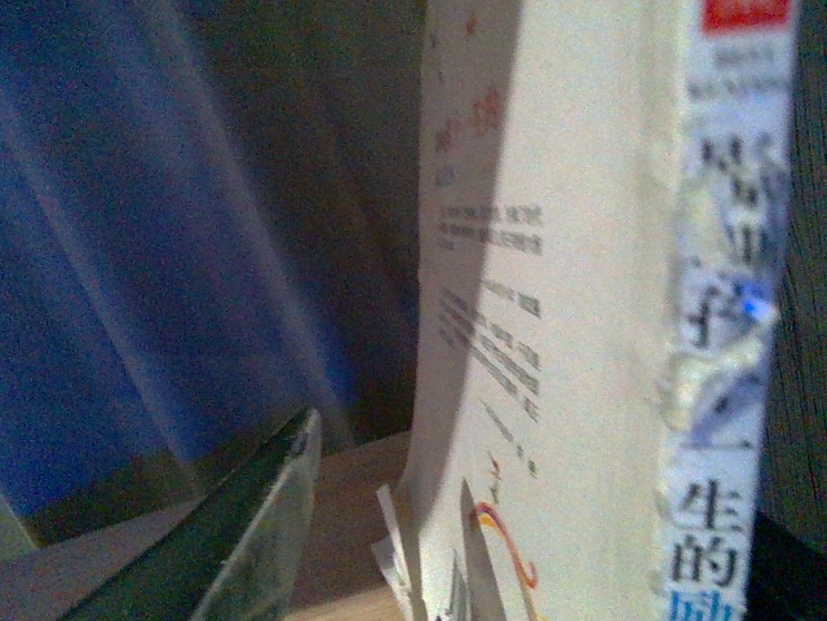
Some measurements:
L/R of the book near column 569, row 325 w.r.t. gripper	right
